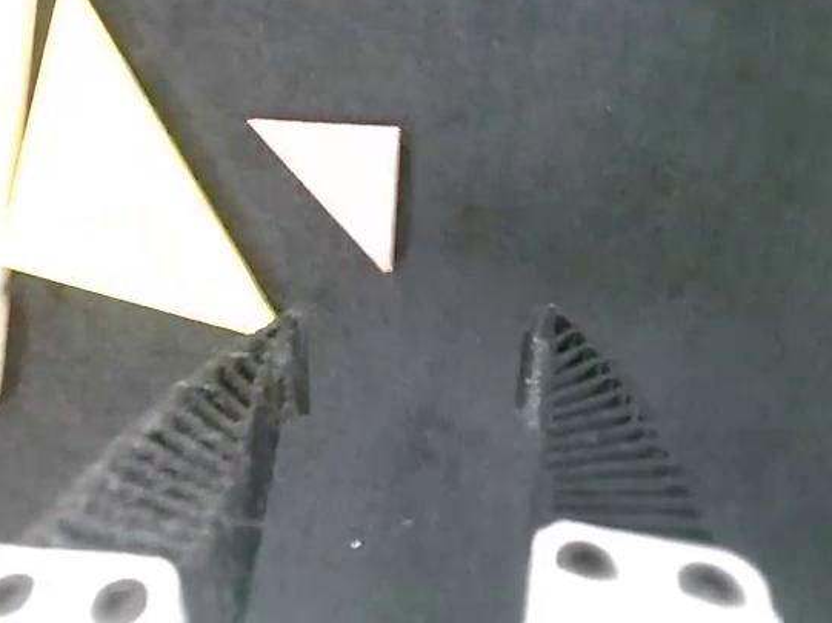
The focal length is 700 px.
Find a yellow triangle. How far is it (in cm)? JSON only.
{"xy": [106, 208], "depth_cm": 16.9}
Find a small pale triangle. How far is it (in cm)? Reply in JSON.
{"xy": [343, 179], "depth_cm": 17.1}
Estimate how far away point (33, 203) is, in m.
0.169
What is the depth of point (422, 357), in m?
0.180
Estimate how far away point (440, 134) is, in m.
0.174
